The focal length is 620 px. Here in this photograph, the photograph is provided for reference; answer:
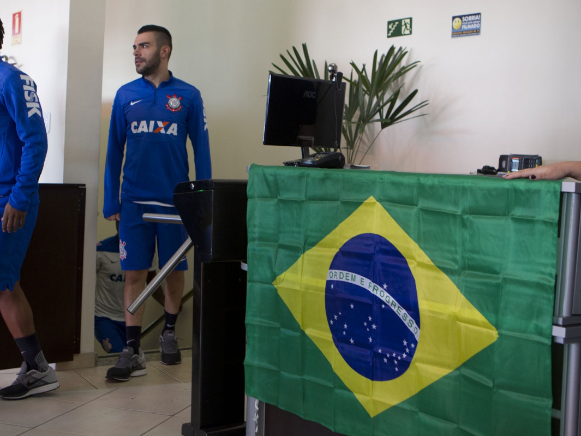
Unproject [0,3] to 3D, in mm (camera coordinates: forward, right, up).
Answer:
(4016, -1893, 1405)

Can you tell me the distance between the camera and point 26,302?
8.69ft

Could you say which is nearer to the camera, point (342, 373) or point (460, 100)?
point (342, 373)

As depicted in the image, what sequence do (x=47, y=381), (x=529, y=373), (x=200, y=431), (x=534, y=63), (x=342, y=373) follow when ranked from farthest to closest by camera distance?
(x=534, y=63) > (x=47, y=381) > (x=200, y=431) > (x=342, y=373) > (x=529, y=373)

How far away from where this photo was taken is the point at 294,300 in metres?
1.71

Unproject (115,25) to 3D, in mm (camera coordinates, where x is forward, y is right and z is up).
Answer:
(4760, -1350, 1489)

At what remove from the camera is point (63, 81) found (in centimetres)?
311

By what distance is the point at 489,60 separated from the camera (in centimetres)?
353

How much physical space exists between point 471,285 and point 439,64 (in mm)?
2685

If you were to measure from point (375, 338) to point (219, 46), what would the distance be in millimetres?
3459

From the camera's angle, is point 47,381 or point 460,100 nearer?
point 47,381

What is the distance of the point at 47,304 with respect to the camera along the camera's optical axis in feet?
9.78

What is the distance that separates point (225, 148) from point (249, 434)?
2931 mm

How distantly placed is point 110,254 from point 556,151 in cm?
290

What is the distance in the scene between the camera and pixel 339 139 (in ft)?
7.91

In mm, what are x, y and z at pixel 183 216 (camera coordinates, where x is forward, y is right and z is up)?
(2129, -369, 4)

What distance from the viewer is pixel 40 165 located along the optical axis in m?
2.52

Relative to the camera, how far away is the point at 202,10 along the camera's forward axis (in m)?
4.51

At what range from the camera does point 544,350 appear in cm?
119

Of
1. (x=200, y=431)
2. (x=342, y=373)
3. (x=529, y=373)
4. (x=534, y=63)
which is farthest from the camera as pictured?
(x=534, y=63)

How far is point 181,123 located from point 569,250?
234cm

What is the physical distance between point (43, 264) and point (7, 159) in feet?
2.16

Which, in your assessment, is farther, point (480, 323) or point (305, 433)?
point (305, 433)
